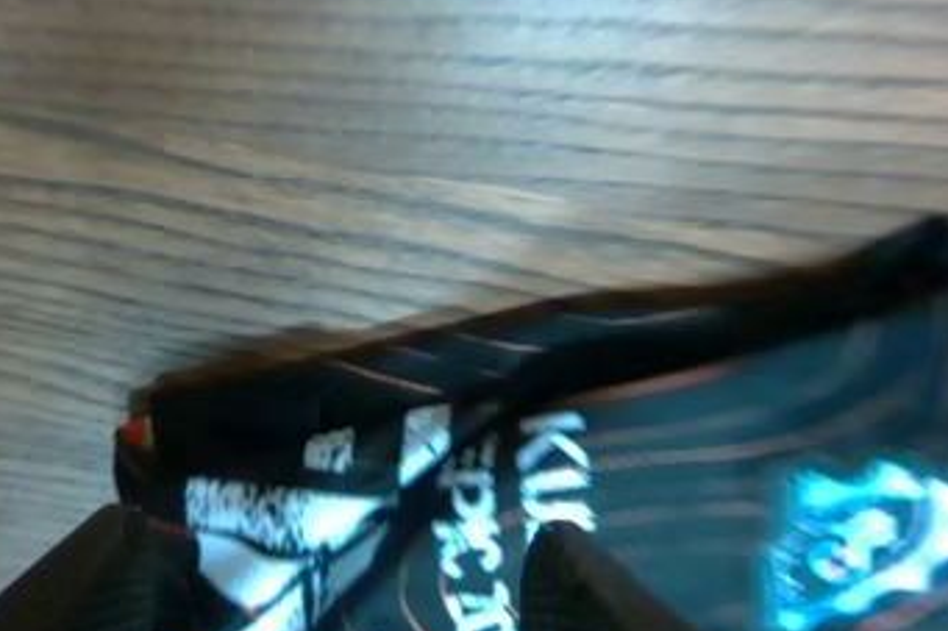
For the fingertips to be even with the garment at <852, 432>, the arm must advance 80 mm.
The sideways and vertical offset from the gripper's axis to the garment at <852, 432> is 107 mm right and 47 mm down.
